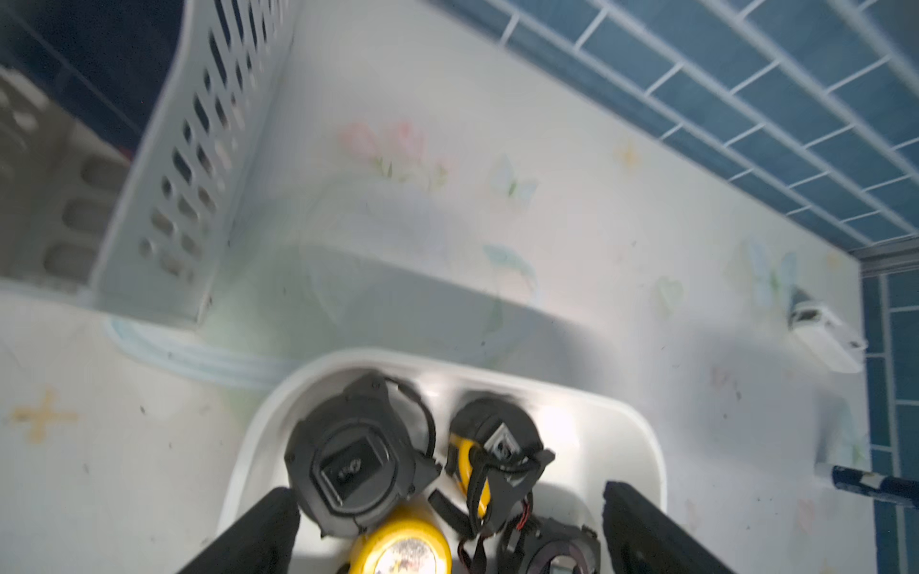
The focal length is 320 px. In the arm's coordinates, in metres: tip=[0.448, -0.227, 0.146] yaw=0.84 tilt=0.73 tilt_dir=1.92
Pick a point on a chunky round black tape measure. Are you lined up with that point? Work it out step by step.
Chunky round black tape measure: at (359, 463)
Where the gripper would land if lowered vertically: (387, 433)
Offset right in the image ~ -0.014 m
Offset up in the image ~ -0.013 m
Image right, in the arm's axes = (cos(yaw), sin(yaw)) = (cos(0.84), sin(0.84)) = (0.667, 0.745)
Image up, in the arm's axes = (-sin(yaw), cos(yaw)) = (-0.745, 0.667)
Move = offset right * image right + offset up * image up = -0.014 * (0.667, 0.745) + (-0.013) * (-0.745, 0.667) = (0.000, -0.019) m
New position = tip + move = (0.448, -0.227) + (0.000, -0.019) = (0.448, -0.246) m
Length of the move = sqrt(0.000**2 + (-0.019)**2) = 0.019 m
Lined up (within 0.02 m)? 0.019 < 0.02, so yes
